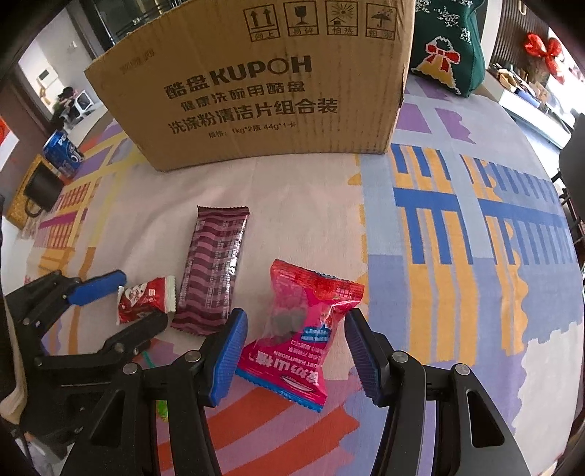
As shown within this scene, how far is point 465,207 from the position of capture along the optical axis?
0.487ft

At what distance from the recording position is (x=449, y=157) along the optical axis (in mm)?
169

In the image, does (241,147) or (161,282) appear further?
(241,147)

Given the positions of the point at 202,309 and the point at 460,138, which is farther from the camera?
the point at 460,138

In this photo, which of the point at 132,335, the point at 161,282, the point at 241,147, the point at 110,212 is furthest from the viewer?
the point at 110,212

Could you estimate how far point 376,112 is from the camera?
0.130 metres

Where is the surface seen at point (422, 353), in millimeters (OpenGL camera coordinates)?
(80, -65, -117)

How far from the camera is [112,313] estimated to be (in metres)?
0.151

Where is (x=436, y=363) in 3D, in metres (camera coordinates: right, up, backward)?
(0.091, -0.072, -0.112)

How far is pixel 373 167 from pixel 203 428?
0.643 ft

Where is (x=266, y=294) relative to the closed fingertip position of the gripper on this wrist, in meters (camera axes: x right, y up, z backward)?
(-0.020, 0.009, -0.015)

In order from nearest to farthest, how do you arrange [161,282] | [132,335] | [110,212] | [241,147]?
[132,335], [161,282], [241,147], [110,212]

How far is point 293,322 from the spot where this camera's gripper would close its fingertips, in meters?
0.019

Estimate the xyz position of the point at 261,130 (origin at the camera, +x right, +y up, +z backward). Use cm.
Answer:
(-2.6, 9.5, -15.6)

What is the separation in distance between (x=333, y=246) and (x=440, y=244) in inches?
3.21

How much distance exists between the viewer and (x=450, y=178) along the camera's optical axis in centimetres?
16.0

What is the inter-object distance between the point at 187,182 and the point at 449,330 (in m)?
0.248

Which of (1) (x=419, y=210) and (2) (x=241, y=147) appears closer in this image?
(1) (x=419, y=210)

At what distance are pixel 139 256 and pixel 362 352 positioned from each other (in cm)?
19.3

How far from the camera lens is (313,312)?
4.43 inches

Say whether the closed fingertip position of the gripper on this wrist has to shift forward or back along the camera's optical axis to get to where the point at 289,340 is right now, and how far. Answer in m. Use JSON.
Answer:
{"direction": "back", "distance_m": 0.023}

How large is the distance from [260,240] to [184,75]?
13.2 cm

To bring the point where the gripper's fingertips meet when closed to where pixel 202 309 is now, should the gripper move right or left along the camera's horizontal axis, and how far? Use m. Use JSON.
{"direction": "left", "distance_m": 0.063}

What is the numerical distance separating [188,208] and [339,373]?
17.4 centimetres

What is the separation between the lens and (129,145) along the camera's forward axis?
252 millimetres

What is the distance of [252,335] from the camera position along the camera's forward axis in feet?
0.444

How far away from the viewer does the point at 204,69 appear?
0.326 feet
